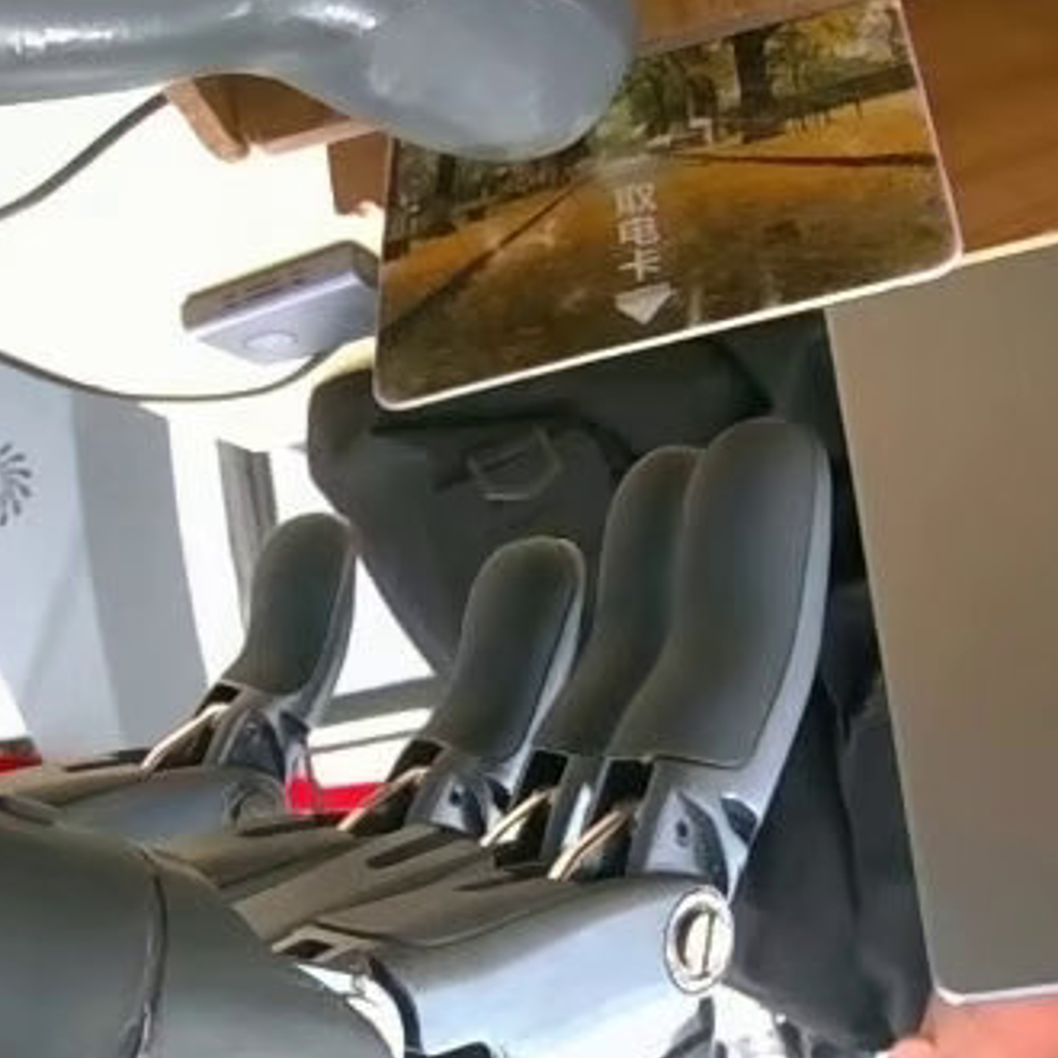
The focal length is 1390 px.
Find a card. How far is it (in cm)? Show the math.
Position in the image: (742, 206)
Edge pixels: (382, 268), (930, 131)
Size in pixels = √((930 − 382)² + (268 − 131)²) = 565 px
Real size ≈ 5.5 cm
Distance = focal length × real size / size in pixels = 1390 × 5.5 / 565 = 13.5 cm
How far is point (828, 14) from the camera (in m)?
0.140
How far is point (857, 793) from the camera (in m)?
0.592
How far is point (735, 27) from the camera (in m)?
0.141
